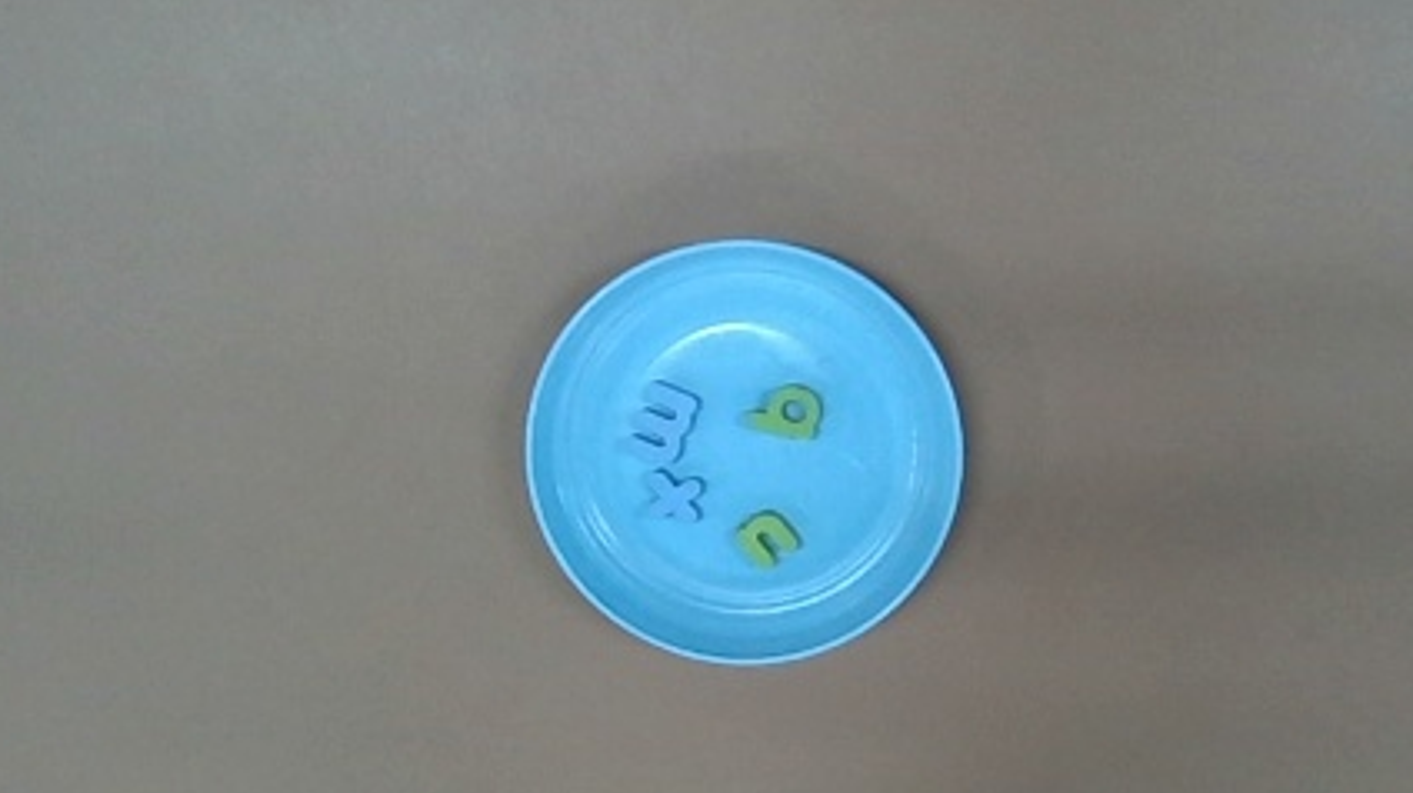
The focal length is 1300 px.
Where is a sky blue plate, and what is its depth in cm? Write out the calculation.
Location: (748, 454)
Opposite edges: (528, 451), (961, 451)
Span in the image = 961 - 528 = 433 px
Physical span: about 19.9 cm
Distance = focal length * physical span / span in the image = 1300 * 19.9 / 433 = 59.7 cm
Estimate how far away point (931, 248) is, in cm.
59.8
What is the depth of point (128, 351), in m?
0.599
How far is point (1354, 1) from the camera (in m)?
0.579
